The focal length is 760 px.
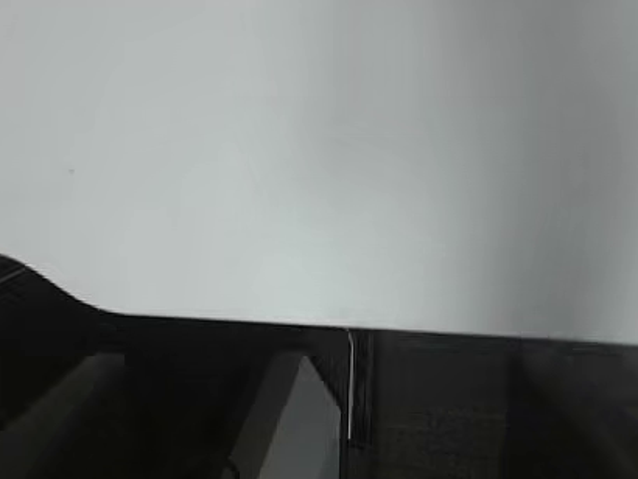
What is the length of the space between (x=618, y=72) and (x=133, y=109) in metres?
0.181

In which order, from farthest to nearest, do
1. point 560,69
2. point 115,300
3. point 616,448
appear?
point 115,300 → point 560,69 → point 616,448

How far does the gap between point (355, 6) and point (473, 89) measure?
0.053 meters

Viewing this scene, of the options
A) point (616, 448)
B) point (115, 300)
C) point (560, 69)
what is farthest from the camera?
point (115, 300)

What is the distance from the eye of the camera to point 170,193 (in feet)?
0.992

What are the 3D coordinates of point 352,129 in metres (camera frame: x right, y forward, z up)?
(0.013, 0.290, 0.042)

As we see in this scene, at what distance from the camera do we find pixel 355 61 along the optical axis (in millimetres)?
285

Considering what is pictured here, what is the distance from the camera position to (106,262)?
0.310m

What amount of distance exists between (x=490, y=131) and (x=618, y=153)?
0.047 meters

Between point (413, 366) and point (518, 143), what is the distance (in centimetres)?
79.4

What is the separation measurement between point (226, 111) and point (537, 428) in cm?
21.6

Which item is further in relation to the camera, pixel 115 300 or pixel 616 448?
pixel 115 300

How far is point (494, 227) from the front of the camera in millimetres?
290

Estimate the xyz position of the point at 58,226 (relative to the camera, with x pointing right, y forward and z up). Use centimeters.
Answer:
(-10.5, 31.0, 0.5)

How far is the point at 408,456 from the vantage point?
107.9 cm

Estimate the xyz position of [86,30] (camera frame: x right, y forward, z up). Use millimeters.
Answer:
(-89, 295, 80)

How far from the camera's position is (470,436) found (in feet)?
3.506

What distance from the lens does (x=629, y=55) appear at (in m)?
0.274

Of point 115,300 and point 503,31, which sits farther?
point 115,300

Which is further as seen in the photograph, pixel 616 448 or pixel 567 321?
pixel 567 321

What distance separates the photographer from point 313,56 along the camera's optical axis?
28.7 centimetres

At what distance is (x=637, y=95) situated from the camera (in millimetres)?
276

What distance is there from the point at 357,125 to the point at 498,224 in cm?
6.6
